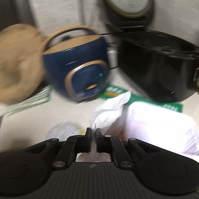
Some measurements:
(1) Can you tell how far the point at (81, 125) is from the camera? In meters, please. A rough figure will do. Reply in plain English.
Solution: The distance between the lens and the point at (81, 125) is 0.30 meters.
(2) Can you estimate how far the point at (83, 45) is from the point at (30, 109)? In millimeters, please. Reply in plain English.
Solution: The point at (30, 109) and the point at (83, 45) are 313 millimeters apart.
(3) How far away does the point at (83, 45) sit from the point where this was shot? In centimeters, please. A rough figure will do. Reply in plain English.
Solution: The point at (83, 45) has a depth from the camera of 24 centimeters.
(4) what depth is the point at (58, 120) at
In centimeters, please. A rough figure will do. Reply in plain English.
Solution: The distance between the lens and the point at (58, 120) is 32 centimeters.
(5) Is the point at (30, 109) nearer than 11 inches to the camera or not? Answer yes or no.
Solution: no
